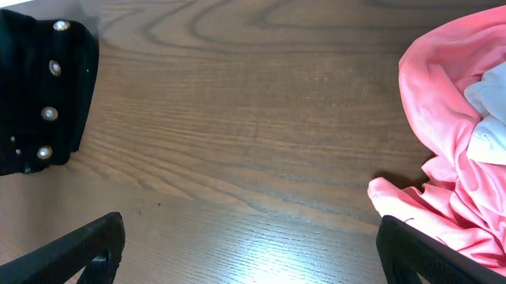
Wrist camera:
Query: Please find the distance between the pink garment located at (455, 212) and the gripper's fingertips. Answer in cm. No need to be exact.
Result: about 21 cm
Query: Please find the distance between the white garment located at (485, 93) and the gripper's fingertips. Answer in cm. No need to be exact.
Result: about 23 cm
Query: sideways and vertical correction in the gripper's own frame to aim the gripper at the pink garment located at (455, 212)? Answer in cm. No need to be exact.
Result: 17 cm right; 7 cm down
